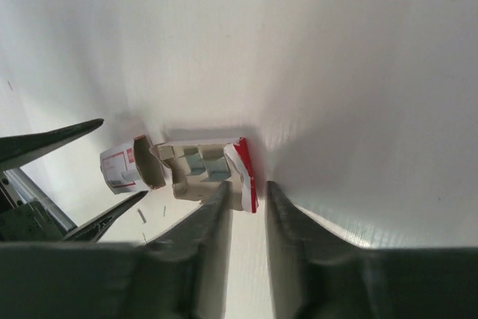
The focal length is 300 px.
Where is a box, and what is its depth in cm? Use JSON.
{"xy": [129, 164], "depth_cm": 21.3}
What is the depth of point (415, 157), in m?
0.101
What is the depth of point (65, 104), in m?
0.295
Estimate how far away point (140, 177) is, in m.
0.208
